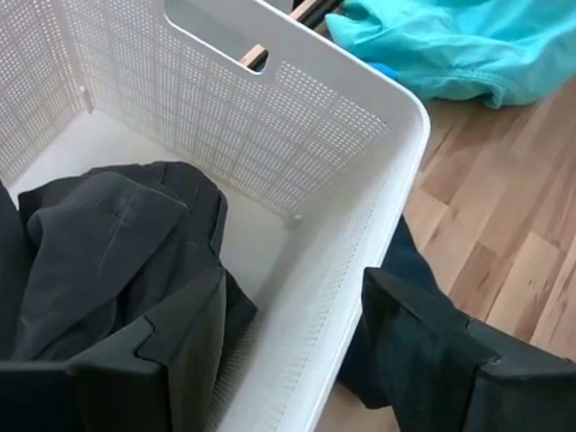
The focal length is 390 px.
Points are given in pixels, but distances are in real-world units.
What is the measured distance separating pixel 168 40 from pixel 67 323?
8.07 inches

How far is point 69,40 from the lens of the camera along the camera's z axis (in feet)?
1.035

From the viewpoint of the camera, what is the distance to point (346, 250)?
234 millimetres

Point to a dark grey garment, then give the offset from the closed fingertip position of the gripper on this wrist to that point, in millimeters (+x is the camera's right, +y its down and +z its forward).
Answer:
(105, 252), offset (-108, 1, 105)

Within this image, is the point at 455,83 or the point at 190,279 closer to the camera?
the point at 190,279

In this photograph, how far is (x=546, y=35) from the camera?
467 mm

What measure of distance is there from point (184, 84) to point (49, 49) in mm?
117

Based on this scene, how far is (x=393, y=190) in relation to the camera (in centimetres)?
22.1

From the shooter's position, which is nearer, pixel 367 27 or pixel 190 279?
pixel 190 279

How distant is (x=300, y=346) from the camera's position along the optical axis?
0.212 metres

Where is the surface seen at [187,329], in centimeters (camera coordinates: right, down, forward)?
(-1.8, 2.0, 6.7)

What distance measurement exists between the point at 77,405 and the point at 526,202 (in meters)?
0.530

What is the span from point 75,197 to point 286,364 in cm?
15.3

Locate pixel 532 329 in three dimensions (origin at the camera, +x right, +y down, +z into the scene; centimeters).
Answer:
(24.8, 11.5, 40.7)

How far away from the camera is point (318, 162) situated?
31.0 cm

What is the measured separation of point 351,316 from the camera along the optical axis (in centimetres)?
18.0

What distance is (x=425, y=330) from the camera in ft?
0.243

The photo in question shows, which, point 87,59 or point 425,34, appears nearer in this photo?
point 87,59
